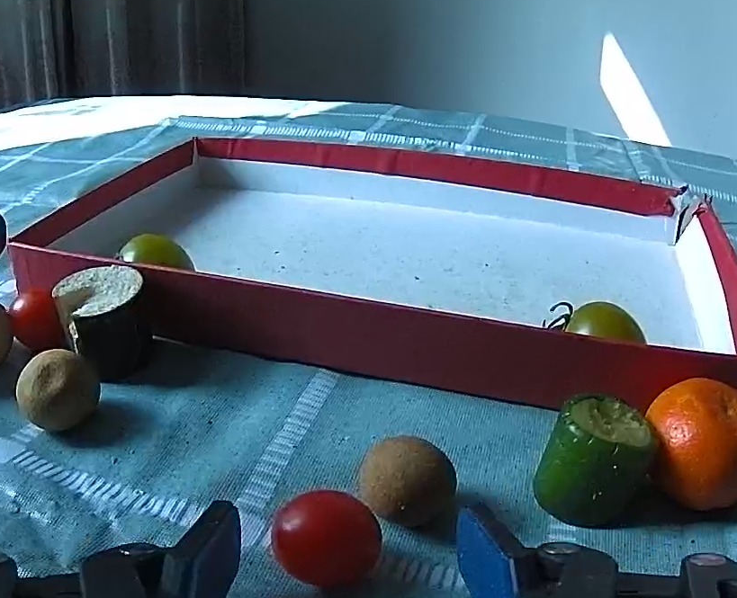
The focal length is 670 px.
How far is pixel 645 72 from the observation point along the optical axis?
99.6cm

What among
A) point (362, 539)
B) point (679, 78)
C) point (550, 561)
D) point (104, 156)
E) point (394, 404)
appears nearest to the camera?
point (550, 561)

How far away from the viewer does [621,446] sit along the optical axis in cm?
17.3

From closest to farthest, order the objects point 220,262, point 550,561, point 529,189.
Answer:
point 550,561 < point 220,262 < point 529,189

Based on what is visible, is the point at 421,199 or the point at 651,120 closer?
the point at 421,199

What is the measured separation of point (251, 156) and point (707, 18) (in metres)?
0.86

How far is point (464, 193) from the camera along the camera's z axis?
0.39m

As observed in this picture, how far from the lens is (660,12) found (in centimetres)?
94.3

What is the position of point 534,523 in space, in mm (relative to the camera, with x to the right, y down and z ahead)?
(48, 64, 183)

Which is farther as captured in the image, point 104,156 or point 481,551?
point 104,156

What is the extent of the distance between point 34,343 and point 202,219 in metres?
0.15

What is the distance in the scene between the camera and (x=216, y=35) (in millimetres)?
1330

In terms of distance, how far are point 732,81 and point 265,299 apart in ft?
3.22

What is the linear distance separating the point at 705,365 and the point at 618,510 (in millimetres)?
61

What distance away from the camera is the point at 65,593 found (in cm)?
8.2

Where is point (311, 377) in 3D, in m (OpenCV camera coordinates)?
(-0.021, 0.028, 0.244)

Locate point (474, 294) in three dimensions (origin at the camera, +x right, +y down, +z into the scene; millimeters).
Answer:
(48, -2, 306)

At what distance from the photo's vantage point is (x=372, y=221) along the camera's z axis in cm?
37.2

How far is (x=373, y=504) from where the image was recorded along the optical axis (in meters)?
0.17

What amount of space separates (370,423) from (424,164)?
0.699 feet

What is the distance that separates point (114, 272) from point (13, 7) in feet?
2.86

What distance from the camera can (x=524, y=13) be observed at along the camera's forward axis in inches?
41.97

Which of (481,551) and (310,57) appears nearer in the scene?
(481,551)
